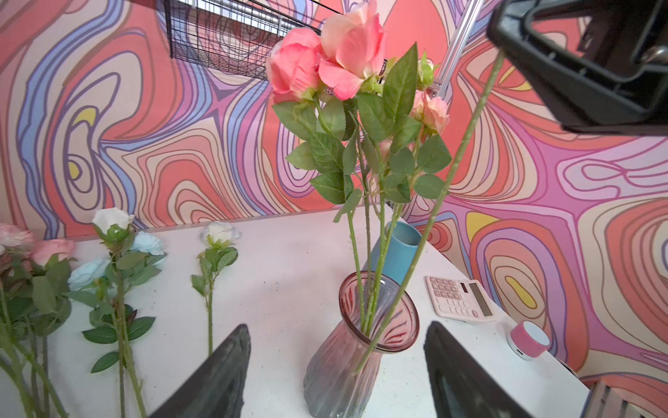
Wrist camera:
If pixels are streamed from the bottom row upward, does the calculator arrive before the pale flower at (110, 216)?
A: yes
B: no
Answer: A
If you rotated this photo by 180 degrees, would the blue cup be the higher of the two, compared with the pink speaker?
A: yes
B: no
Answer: B
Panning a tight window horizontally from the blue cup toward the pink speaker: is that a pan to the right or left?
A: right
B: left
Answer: A
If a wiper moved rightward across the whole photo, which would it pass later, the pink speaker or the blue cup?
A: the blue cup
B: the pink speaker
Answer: B
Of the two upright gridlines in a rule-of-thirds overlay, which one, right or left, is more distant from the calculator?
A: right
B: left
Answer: B
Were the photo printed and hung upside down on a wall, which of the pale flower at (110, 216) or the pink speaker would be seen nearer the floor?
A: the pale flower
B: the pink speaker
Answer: A
